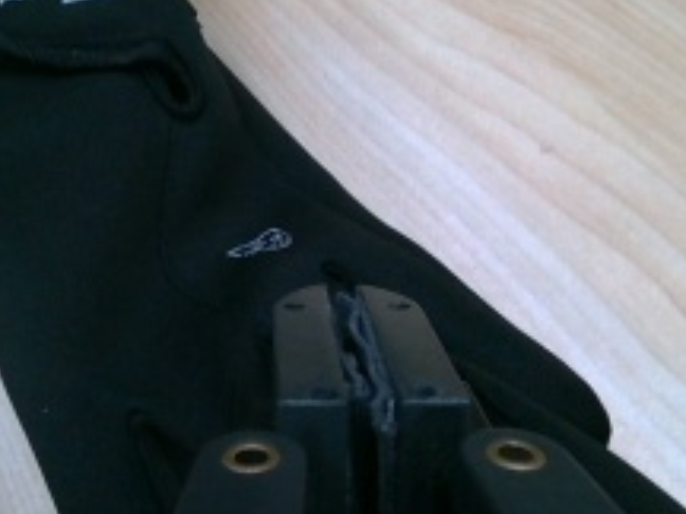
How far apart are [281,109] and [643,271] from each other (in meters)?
0.123

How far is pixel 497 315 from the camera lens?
0.187 meters

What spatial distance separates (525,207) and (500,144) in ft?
0.080

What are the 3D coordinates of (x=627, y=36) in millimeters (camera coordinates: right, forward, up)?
(96, 249, 75)

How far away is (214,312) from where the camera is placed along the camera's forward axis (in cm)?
17.9

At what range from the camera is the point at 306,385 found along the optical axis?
0.259ft

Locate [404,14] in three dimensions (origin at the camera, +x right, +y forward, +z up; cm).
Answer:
(2.1, 25.3, 8.6)

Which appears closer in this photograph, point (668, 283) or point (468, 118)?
point (668, 283)

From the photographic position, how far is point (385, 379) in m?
0.083

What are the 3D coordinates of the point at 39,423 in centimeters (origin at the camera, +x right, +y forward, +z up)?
(-7.7, 16.8, -4.3)

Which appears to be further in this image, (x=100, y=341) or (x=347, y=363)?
(x=100, y=341)

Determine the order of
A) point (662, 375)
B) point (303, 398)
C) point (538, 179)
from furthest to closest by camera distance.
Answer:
point (538, 179)
point (662, 375)
point (303, 398)

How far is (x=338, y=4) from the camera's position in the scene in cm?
25.5

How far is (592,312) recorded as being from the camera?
202 millimetres

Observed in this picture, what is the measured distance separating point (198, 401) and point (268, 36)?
139 mm

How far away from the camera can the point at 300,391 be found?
77 millimetres

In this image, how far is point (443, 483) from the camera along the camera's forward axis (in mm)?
76

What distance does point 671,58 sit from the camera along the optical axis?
0.245m

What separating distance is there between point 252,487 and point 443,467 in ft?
0.077

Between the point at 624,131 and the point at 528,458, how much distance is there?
18.5cm

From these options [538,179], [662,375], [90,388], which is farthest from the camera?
[538,179]
